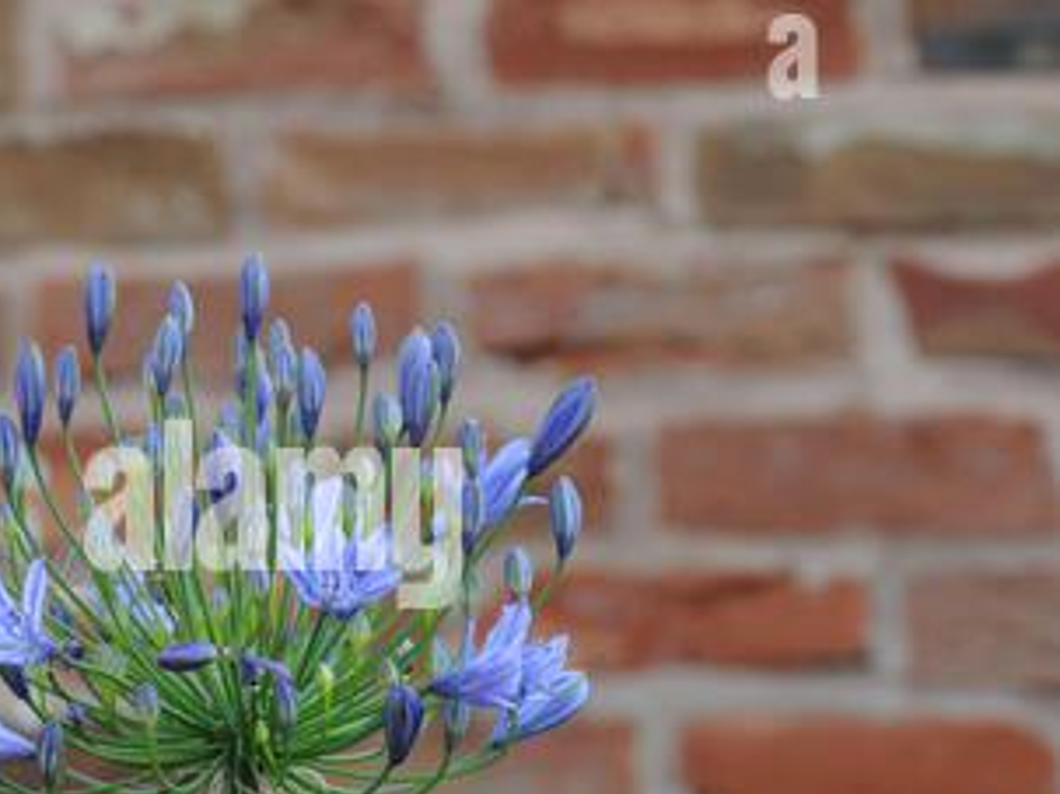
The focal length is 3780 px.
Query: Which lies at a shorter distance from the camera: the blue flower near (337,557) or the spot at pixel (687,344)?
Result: The blue flower near (337,557) is the nearer one.
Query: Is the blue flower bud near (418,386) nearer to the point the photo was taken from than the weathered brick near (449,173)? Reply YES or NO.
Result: YES.
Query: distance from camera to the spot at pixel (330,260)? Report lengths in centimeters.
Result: I'd say 203.6 centimeters.
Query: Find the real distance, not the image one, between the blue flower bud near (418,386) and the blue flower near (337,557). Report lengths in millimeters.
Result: That's roughly 51 millimeters.
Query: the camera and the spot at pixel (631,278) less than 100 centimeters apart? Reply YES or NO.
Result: NO.
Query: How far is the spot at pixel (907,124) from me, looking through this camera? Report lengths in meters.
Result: 2.015 meters, roughly.
